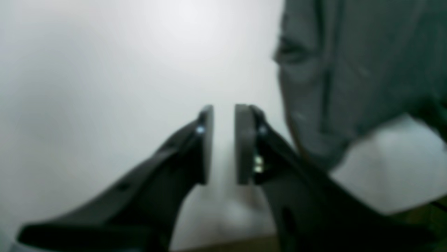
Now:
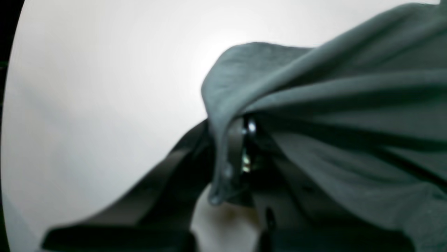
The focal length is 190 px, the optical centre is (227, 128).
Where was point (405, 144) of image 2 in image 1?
out of view
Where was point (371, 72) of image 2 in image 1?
out of view
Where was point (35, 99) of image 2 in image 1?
out of view
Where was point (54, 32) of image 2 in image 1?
out of view
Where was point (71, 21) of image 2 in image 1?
out of view
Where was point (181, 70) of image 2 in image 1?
out of view
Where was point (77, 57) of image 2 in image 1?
out of view
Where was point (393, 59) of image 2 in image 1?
out of view
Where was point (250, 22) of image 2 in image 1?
out of view
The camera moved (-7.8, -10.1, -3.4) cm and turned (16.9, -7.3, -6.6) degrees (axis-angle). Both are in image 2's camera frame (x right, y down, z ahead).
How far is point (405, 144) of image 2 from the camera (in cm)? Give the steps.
Same point in image 1: out of view, so can't triangulate
Estimated depth ≈ 17.3 cm
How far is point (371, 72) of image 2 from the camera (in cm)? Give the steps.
Same point in image 1: out of view, so can't triangulate
Estimated depth ≈ 17.4 cm
